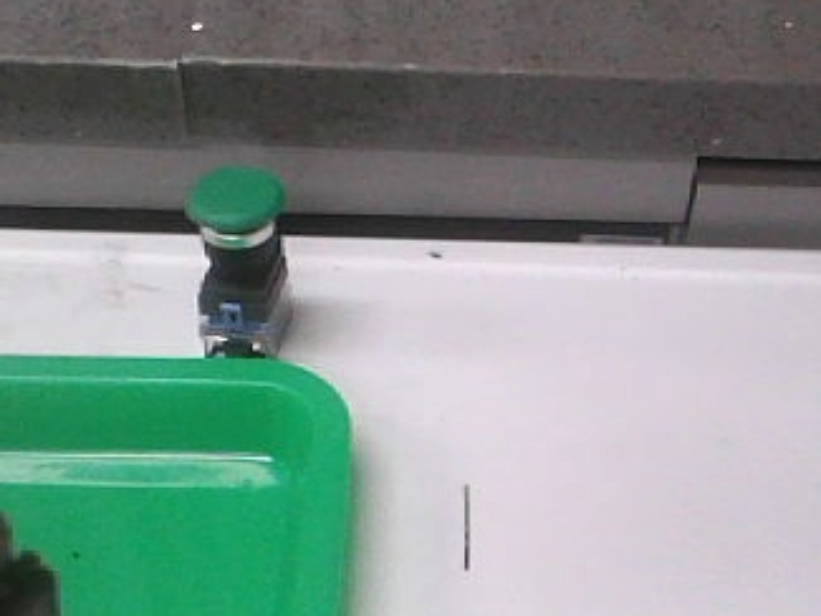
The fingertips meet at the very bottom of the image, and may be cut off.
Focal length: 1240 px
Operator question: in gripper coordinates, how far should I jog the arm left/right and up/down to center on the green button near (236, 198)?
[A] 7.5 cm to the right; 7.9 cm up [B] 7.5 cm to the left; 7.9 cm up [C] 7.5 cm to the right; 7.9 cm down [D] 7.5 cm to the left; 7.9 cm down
D

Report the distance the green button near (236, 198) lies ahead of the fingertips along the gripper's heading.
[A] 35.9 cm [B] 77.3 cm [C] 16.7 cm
A

